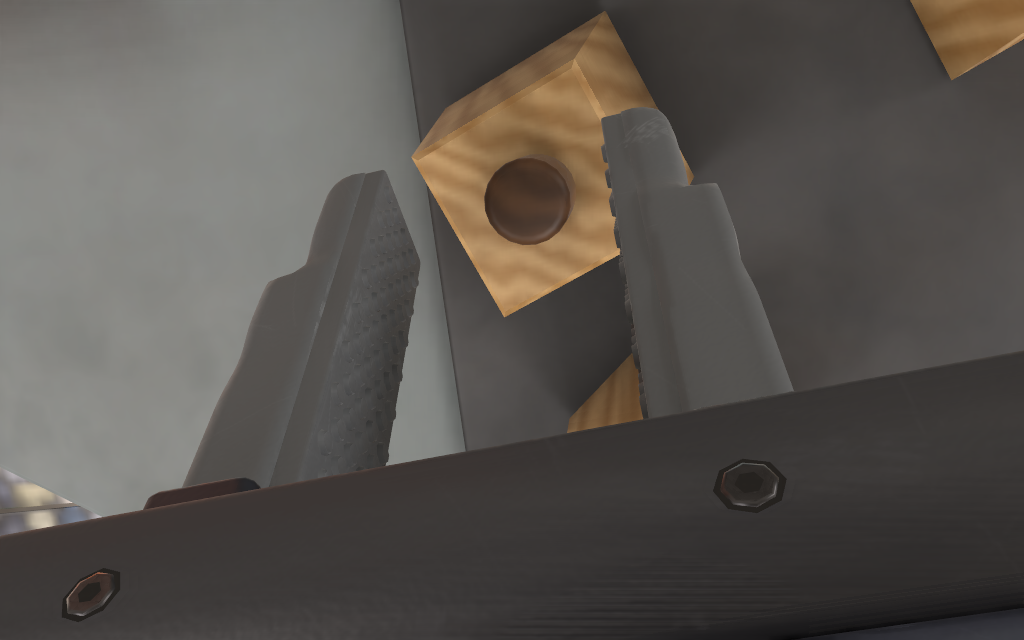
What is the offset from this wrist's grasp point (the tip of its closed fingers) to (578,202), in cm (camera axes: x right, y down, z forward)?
(1.5, -0.2, 3.1)

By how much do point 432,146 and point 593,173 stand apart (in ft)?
0.112

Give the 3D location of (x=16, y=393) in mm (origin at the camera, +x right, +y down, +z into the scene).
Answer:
(-173, 26, 312)

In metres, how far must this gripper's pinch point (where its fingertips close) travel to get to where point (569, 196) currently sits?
0.014

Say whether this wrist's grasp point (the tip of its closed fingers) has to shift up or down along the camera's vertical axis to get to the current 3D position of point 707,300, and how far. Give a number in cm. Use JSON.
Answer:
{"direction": "down", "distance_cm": 2.0}

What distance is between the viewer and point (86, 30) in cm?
28.3

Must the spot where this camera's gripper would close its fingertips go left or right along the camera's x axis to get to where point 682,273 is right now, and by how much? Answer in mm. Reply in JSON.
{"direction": "right", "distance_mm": 21}

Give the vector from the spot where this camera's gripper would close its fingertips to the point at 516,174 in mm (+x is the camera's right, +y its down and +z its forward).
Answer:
(2, -4, 7)

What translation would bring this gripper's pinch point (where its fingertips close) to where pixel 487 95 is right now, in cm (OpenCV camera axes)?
(-0.5, -3.3, 6.4)

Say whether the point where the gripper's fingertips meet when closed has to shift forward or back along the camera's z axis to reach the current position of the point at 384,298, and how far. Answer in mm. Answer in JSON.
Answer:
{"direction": "back", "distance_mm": 20}

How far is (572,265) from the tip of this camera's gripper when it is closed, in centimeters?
3.8

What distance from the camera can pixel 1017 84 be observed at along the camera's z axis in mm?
244

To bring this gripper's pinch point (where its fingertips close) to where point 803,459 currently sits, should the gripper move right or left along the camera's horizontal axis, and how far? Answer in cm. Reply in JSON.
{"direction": "right", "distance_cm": 2.1}

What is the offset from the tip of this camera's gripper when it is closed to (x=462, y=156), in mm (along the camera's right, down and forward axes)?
(-9, -12, 31)

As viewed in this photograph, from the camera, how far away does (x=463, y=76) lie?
261mm

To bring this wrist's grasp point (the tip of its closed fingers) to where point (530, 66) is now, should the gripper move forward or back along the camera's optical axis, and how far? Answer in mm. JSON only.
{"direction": "forward", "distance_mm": 69}

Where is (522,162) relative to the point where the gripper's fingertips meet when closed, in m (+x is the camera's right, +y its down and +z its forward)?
(0.003, -0.007, 0.007)

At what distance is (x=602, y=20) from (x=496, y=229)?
0.099 metres

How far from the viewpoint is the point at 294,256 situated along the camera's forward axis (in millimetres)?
290

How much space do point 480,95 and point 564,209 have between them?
3.14 inches
